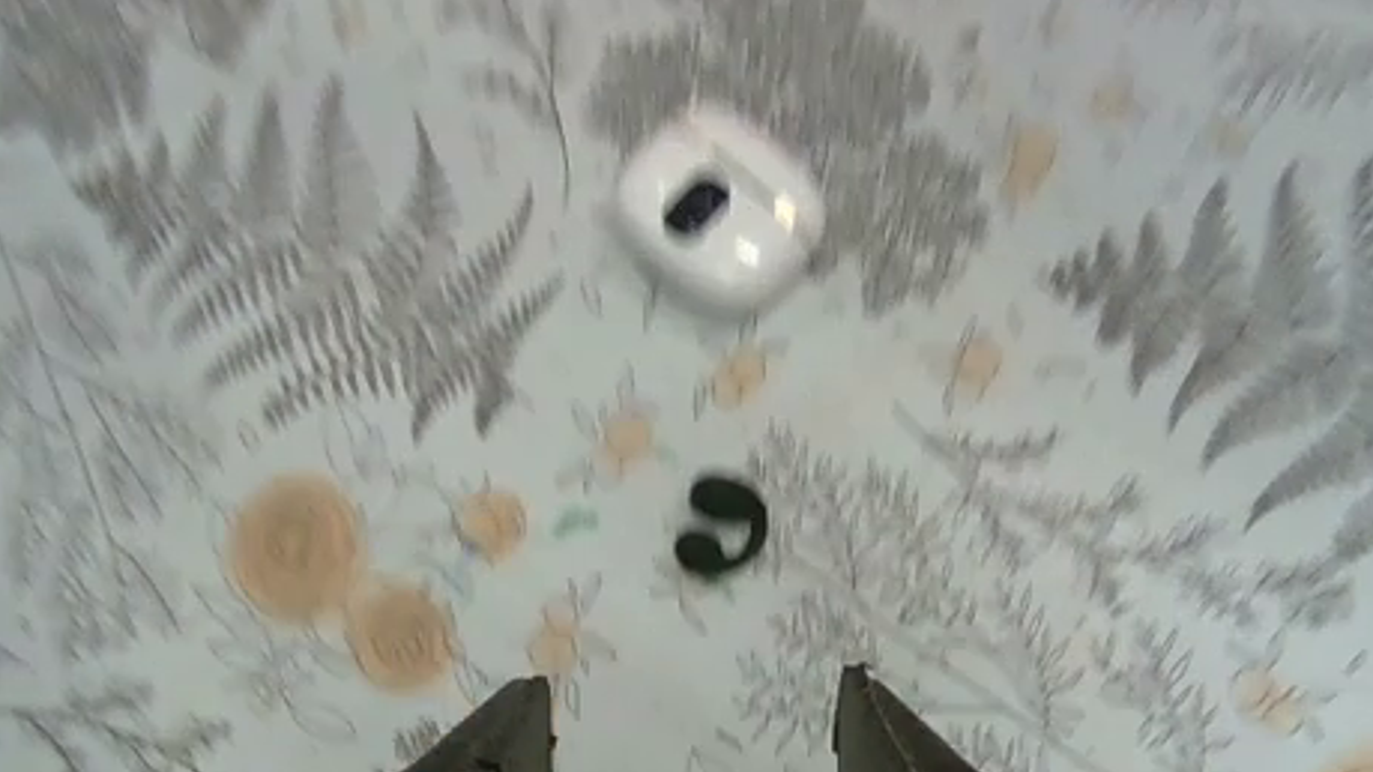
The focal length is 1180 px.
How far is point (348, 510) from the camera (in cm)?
32.6
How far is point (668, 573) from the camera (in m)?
0.311
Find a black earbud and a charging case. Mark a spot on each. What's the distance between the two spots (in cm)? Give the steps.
Black earbud: pixel (719, 498), depth ≈ 31.0 cm
Charging case: pixel (719, 210), depth ≈ 29.8 cm
Difference across the image ≈ 7.2 cm
Depth difference = 31.0 - 29.8 = 1.2 cm
Distance = √(difference across the image² + depth difference²) = √(7.2² + 1.2²) = 7.3 cm
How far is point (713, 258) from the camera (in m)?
0.299
